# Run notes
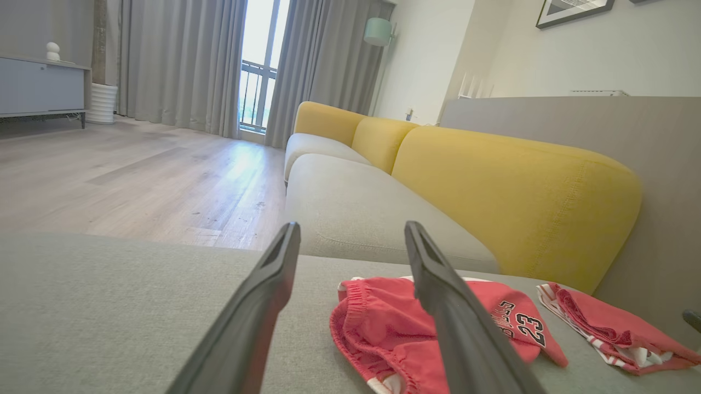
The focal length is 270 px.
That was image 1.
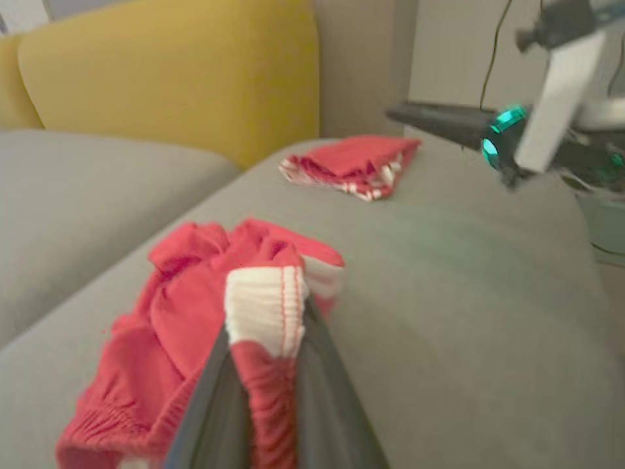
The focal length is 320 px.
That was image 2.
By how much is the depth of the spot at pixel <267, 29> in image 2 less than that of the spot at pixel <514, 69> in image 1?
39.0 inches

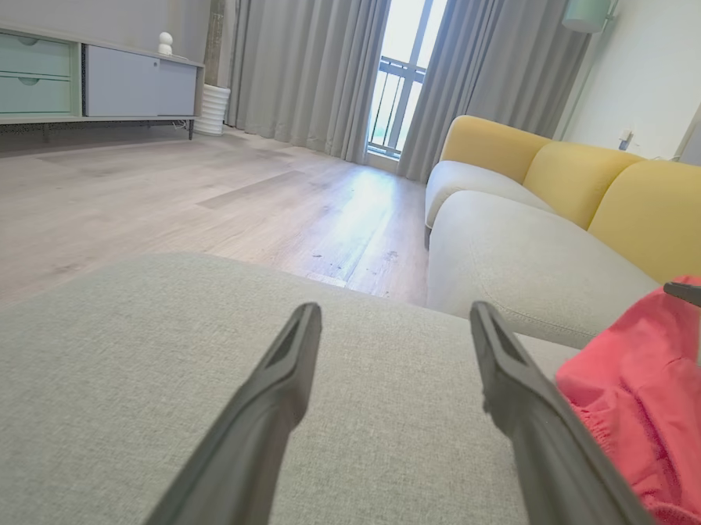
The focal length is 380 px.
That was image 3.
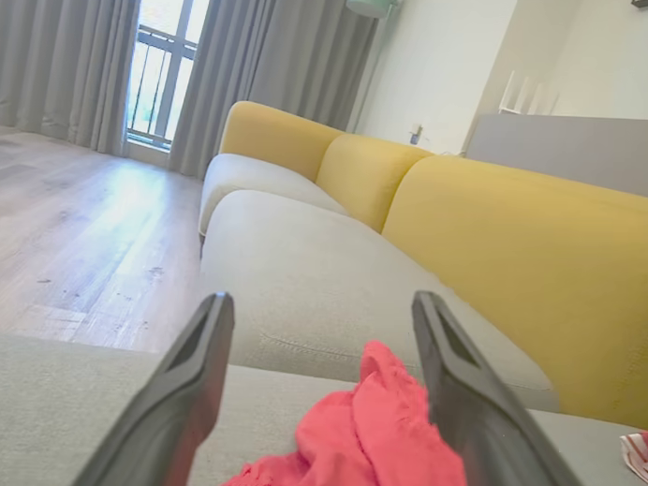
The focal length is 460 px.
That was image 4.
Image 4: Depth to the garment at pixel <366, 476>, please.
About 9.7 inches

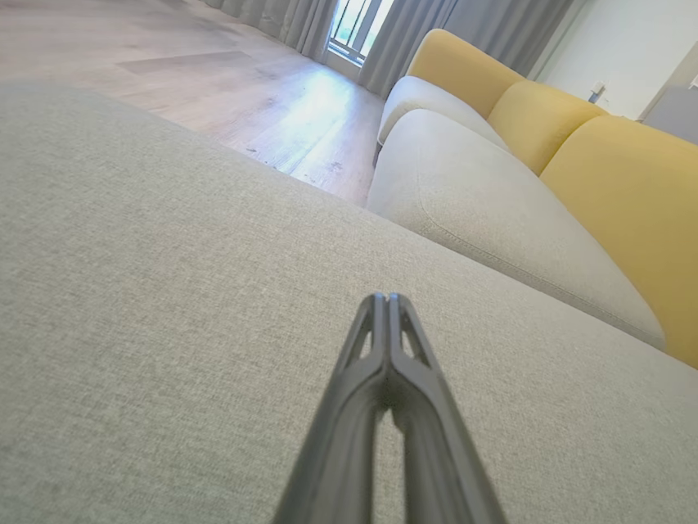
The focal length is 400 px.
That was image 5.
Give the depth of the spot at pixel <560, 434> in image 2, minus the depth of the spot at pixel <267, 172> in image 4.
-77.6 inches

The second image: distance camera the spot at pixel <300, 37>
About 29.4 inches

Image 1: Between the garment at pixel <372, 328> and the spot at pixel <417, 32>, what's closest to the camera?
The garment at pixel <372, 328>

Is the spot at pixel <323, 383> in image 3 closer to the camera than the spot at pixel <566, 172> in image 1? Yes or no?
Yes

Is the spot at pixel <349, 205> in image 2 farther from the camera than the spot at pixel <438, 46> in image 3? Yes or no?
No

